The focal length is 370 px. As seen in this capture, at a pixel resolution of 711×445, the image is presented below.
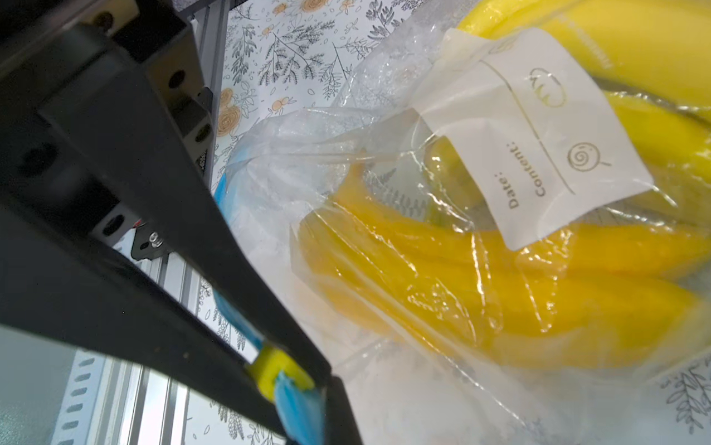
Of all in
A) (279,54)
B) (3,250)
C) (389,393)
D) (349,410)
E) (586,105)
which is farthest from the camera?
(279,54)

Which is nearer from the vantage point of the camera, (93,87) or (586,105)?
(93,87)

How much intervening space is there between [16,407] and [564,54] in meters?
0.463

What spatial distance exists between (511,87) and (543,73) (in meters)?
0.012

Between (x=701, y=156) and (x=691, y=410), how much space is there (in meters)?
0.099

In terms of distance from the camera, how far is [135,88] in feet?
0.205

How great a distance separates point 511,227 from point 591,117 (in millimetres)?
50

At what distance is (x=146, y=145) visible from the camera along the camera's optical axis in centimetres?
6.5

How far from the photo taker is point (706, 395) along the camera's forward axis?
18.0 centimetres

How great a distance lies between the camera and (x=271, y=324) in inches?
3.13

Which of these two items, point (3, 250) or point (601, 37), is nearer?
point (3, 250)

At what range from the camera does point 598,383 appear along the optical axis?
18.8cm

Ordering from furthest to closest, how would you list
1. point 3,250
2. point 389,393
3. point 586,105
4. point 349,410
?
point 389,393, point 586,105, point 349,410, point 3,250

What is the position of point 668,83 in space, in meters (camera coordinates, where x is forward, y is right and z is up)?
(0.164, 0.127, 0.054)

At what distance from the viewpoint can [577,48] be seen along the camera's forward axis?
0.561 ft

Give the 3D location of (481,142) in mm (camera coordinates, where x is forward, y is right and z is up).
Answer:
(165, 53, 33)

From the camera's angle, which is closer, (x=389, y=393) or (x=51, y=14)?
(x=51, y=14)

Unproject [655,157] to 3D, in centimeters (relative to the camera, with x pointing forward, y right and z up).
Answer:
(16.3, 12.0, 2.6)

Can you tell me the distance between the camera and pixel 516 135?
15.9cm

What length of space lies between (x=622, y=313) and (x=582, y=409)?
5.4cm

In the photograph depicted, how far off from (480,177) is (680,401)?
0.406 ft

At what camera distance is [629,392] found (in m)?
0.188

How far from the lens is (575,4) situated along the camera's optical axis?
0.585 ft
